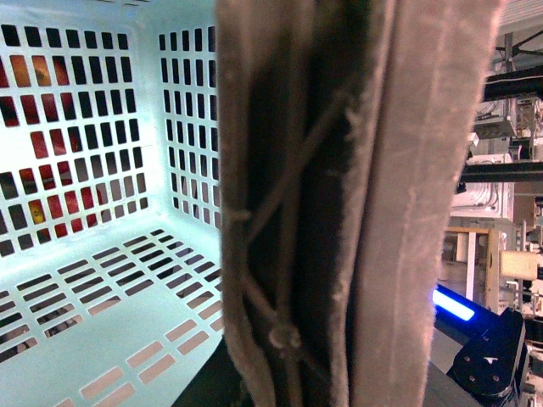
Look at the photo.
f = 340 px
From where the picture was taken, the point at (x=148, y=98) is about 30.3 centimetres away.
The vector from the point at (x=148, y=98) to the point at (x=120, y=30) has a length of 5.7 centimetres.
The z-distance from the camera to the point at (x=13, y=293) is 18.8 centimetres.
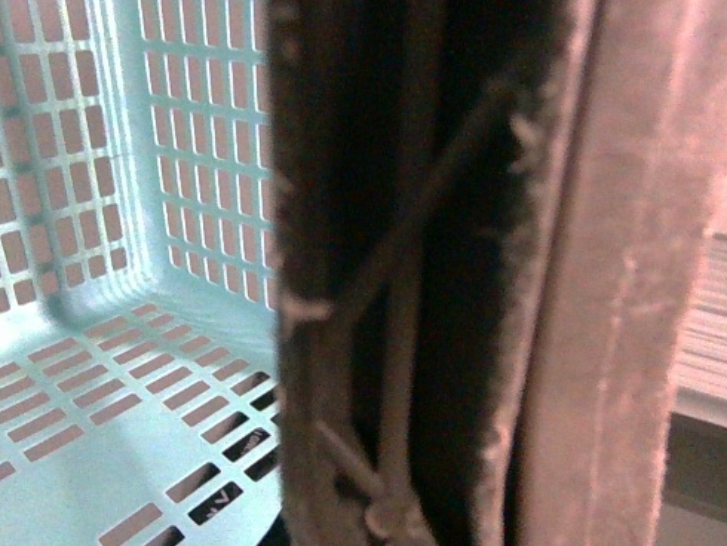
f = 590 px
From where the picture was taken, the point at (x=101, y=521) is about 23.0 centimetres away.
The vector from the point at (x=141, y=491) to the point at (x=163, y=318) has a length of 12.0 centimetres.
The z-distance from the camera to the point at (x=168, y=165) is 34.0 centimetres.
